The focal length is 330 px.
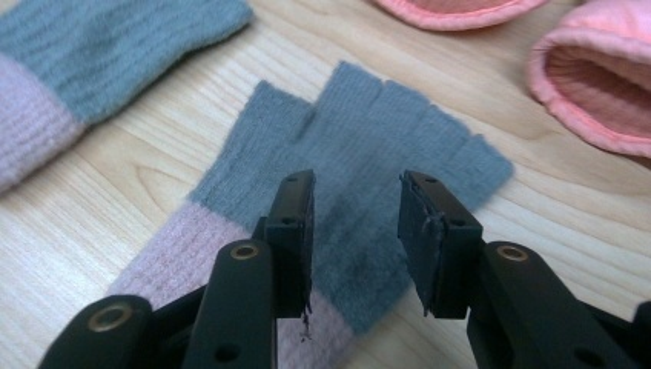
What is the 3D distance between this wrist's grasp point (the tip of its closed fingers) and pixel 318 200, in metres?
0.02

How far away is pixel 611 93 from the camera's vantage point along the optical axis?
5.75 inches

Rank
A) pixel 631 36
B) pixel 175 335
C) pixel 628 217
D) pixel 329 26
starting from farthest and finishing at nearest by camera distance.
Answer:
pixel 329 26 → pixel 628 217 → pixel 631 36 → pixel 175 335

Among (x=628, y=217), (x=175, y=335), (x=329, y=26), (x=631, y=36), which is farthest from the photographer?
(x=329, y=26)

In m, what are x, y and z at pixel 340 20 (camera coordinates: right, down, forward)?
(0.009, -0.093, 0.189)

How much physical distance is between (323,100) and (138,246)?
4.11 inches

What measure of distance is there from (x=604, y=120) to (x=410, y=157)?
0.312 ft

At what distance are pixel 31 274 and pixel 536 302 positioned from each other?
17.6 cm

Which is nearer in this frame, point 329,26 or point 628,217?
point 628,217

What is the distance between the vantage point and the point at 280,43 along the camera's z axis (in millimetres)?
182

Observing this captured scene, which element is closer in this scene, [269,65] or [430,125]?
[430,125]

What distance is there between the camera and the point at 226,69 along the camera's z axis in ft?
0.57

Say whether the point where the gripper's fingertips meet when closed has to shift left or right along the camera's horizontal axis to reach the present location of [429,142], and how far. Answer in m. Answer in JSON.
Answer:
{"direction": "right", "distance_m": 0.037}

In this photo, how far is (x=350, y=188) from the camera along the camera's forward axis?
0.13 m

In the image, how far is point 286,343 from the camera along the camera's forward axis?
0.331 ft

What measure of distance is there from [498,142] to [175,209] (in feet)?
0.50

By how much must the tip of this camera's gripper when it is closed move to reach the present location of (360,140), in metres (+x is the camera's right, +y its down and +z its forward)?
(0.006, -0.025, 0.032)

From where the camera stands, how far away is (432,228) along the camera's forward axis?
75 millimetres

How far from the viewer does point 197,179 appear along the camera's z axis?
15.2 cm

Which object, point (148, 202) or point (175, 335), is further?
point (148, 202)

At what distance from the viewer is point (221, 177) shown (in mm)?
142

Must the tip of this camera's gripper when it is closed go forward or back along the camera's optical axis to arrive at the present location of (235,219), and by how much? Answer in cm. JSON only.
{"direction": "forward", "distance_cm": 1.9}

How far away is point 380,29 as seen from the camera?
18.6cm

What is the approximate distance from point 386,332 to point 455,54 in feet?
0.48

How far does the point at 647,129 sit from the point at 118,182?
0.24 metres

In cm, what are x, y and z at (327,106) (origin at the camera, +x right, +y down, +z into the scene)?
(0.1, -3.6, 15.7)

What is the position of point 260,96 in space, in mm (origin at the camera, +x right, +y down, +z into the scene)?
(-32, -43, 163)
